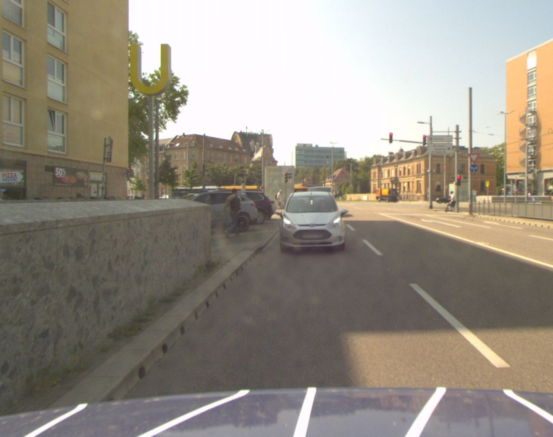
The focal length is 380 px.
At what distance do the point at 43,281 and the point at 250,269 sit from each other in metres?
5.56

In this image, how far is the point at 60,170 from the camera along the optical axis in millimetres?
21097

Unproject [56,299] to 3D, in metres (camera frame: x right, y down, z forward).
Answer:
(-1.74, 0.63, 3.30)

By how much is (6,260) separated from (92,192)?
23.3 metres

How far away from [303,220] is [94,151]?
18726mm

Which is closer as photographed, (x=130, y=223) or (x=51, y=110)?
(x=130, y=223)

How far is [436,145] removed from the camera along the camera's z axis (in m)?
28.9

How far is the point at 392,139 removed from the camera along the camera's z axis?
1146 inches

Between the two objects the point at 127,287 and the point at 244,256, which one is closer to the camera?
the point at 127,287

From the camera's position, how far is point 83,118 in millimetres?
22724

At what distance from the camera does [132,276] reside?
15.1ft

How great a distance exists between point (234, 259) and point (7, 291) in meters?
6.48

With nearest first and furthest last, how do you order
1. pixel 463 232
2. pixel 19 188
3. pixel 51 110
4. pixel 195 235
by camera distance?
pixel 195 235
pixel 463 232
pixel 19 188
pixel 51 110

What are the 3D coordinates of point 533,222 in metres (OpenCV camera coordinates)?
(13.05, 0.20, 18.16)

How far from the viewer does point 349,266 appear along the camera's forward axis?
8474 millimetres

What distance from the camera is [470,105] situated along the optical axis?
25.6m

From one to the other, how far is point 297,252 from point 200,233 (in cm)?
307

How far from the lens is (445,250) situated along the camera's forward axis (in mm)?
10101

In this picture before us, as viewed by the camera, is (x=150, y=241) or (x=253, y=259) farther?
(x=253, y=259)

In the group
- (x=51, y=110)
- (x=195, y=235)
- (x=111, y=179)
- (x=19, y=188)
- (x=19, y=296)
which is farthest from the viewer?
(x=111, y=179)

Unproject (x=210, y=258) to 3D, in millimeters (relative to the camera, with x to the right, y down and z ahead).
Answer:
(-1500, 939, 9363)

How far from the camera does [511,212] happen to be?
67.0 feet

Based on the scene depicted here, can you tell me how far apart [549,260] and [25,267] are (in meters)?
9.92
